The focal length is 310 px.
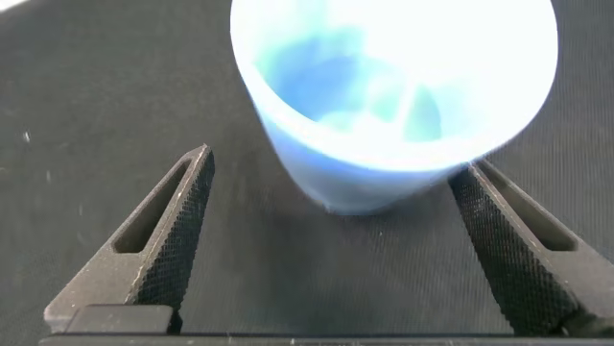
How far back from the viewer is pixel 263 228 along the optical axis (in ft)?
0.495

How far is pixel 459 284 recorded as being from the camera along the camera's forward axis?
0.138 meters

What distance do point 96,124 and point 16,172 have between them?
48 millimetres

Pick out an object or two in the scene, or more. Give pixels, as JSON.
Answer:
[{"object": "blue cup", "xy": [392, 96]}]

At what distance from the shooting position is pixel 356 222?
0.491ft

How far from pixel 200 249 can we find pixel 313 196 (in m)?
0.060

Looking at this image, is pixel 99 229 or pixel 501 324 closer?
pixel 501 324

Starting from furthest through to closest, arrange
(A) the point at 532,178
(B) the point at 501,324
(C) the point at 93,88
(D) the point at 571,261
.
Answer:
1. (C) the point at 93,88
2. (A) the point at 532,178
3. (B) the point at 501,324
4. (D) the point at 571,261

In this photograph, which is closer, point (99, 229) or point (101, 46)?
point (99, 229)

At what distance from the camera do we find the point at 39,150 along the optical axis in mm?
173

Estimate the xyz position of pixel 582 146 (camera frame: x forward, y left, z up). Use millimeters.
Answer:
(158, -145, 13)

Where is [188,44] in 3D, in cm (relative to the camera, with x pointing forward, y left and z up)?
(19.5, 7.1, 8.0)

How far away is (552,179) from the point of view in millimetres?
153

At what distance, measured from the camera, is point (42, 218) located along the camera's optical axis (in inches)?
6.23

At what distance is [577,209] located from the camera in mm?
147

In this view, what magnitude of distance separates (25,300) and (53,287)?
13 mm

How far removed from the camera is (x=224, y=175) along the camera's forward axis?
0.530 ft

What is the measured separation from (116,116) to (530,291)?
7.98 inches
